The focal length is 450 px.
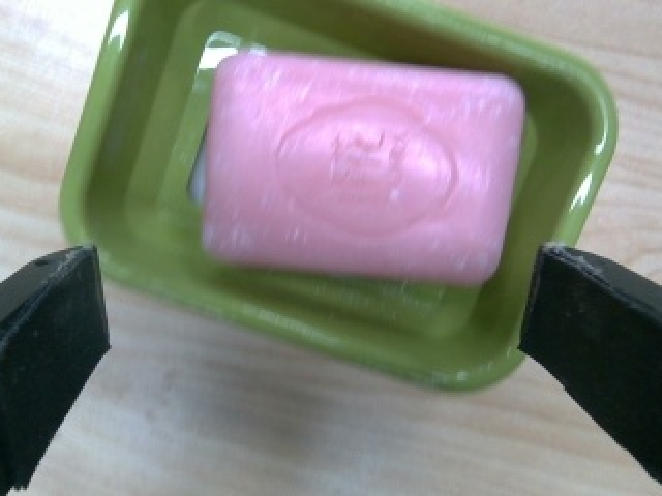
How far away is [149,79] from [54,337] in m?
0.083

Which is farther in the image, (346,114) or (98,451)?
(98,451)

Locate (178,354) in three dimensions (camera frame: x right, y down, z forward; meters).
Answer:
(-0.052, 0.036, 0.148)

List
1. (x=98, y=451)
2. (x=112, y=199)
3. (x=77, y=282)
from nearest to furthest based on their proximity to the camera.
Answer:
(x=77, y=282)
(x=112, y=199)
(x=98, y=451)

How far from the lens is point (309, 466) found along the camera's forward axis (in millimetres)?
153

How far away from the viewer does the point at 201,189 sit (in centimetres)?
13.8

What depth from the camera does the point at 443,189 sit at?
10.2cm

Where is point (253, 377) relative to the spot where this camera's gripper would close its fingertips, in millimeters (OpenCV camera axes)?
(-25, 37, 38)

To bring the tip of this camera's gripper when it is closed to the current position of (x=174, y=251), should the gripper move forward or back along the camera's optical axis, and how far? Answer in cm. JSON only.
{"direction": "forward", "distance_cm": 2.1}

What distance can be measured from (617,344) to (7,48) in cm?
17.3

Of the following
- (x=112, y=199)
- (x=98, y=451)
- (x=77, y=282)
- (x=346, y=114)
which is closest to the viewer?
(x=77, y=282)

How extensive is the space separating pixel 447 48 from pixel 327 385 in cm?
10.6

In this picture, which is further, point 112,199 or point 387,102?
point 112,199

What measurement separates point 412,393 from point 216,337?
0.222 feet

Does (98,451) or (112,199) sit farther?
(98,451)

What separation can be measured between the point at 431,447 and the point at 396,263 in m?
0.080

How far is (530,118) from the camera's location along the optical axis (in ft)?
0.429

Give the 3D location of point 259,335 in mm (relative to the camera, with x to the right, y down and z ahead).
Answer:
(-24, 30, 151)

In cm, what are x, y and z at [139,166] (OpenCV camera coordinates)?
(-5.8, -2.5, 13.0)

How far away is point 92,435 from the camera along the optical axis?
146 millimetres

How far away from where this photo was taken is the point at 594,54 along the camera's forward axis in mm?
154

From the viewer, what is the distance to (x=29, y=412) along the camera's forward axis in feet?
0.185

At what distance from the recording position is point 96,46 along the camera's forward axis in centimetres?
13.2

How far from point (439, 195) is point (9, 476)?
0.297 ft

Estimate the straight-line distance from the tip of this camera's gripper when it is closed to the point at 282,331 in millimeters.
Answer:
18

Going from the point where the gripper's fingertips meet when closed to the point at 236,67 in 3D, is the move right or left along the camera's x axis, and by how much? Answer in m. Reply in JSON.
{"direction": "left", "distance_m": 0.019}

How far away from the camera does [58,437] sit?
145 millimetres
